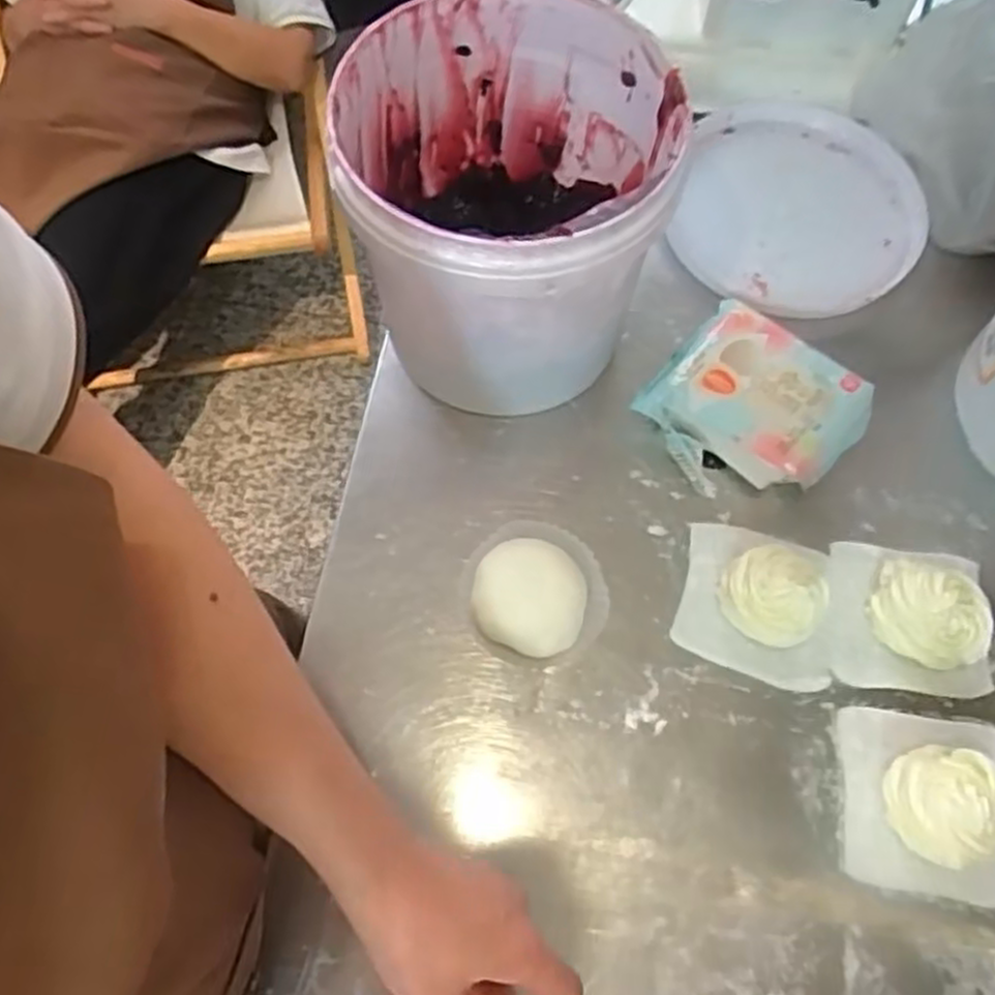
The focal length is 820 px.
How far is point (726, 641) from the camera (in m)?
0.482
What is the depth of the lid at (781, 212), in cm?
66.5
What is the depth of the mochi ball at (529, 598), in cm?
51.5
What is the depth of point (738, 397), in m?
0.545
